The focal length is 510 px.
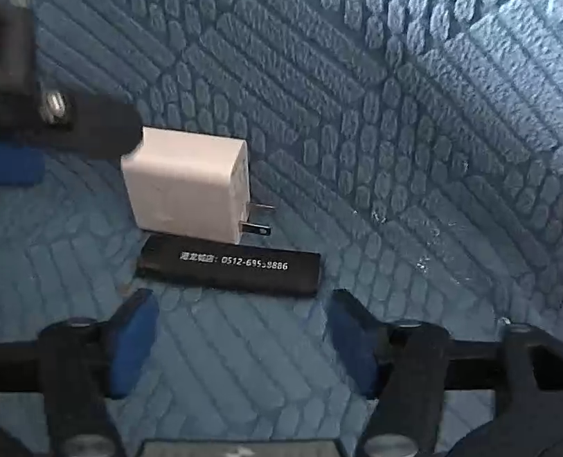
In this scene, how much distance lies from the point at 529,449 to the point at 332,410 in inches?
5.64

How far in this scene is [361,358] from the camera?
0.099 m

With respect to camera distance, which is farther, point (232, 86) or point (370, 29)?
point (232, 86)

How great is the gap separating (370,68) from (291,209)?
85mm

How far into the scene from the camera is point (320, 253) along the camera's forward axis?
239 millimetres

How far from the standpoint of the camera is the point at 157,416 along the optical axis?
7.41 inches

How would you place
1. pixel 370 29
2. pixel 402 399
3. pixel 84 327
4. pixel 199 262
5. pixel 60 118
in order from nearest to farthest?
pixel 402 399 → pixel 84 327 → pixel 60 118 → pixel 370 29 → pixel 199 262

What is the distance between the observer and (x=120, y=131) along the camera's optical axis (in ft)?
0.433

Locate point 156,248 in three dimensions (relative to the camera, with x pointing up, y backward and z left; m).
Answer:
(-0.010, -0.236, 0.059)

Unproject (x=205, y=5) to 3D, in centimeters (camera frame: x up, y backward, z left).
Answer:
(8.7, -18.3, 2.9)

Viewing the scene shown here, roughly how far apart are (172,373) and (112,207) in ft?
0.318

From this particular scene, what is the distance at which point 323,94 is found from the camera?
0.200 metres

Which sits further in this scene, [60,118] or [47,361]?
[60,118]

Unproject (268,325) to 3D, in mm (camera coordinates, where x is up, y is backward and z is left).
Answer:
(-42, -217, 5)

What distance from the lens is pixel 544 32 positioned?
0.490 feet

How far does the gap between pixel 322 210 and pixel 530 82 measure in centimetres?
11.5

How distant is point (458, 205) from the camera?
0.218 m

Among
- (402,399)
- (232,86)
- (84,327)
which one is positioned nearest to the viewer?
(402,399)

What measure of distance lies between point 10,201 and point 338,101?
18.4cm

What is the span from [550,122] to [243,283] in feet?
0.480

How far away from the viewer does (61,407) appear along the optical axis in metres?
0.064

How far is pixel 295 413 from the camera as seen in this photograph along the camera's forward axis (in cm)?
19.1

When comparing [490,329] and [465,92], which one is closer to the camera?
[465,92]
